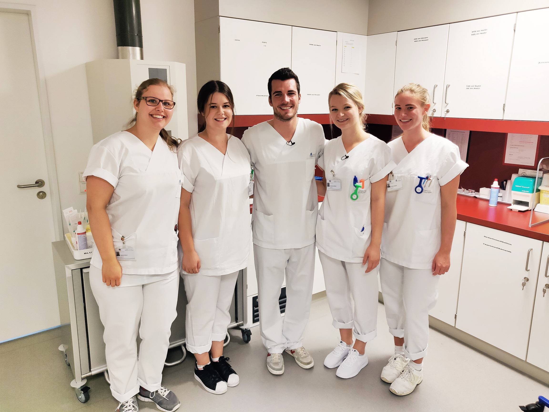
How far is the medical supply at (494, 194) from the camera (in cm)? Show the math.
Edge pixels: (496, 178), (492, 206)
Actual size ~ 19.7 cm
Size in pixels = sqrt((496 - 492)**2 + (206 - 178)**2) = 28 px
Focal length ~ 400 px
Distance from the camera = focal length * actual size / size in pixels = 400 * 19.7 / 28 = 281.4 cm
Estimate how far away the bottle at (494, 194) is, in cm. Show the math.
Edge pixels: (496, 178), (492, 206)
Actual size ~ 19.8 cm
Size in pixels = sqrt((496 - 492)**2 + (206 - 178)**2) = 28 px
Distance from the camera = focal length * actual size / size in pixels = 400 * 19.8 / 28 = 282.9 cm
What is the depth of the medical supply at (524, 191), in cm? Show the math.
Edge pixels: (524, 175), (524, 211)
Actual size ~ 24.1 cm
Size in pixels = 211 - 175 = 36 px
Distance from the camera = focal length * actual size / size in pixels = 400 * 24.1 / 36 = 267.8 cm
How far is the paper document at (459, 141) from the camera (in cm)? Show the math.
Edge pixels: (464, 130), (464, 161)
Actual size ~ 26.2 cm
Size in pixels = 161 - 130 = 31 px
Distance from the camera = focal length * actual size / size in pixels = 400 * 26.2 / 31 = 338.1 cm
